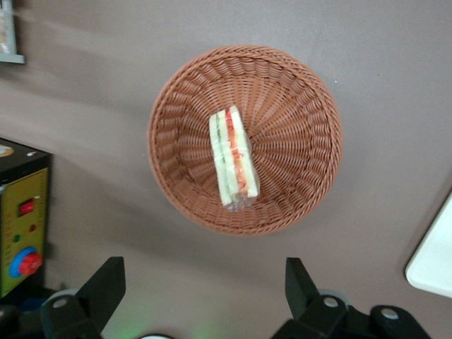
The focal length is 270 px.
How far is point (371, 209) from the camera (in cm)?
47.8
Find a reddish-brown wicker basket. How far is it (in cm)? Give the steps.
Pixel: (286, 105)
Edges: (148, 140), (341, 140)
Span in pixels = 341 − 148 = 193 px
Actual span ≈ 28.9 cm
Depth = focal length × actual span ÷ span in pixels = 270 × 28.9 ÷ 193 = 40.4 cm
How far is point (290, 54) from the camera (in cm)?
41.1
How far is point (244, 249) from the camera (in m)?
0.531
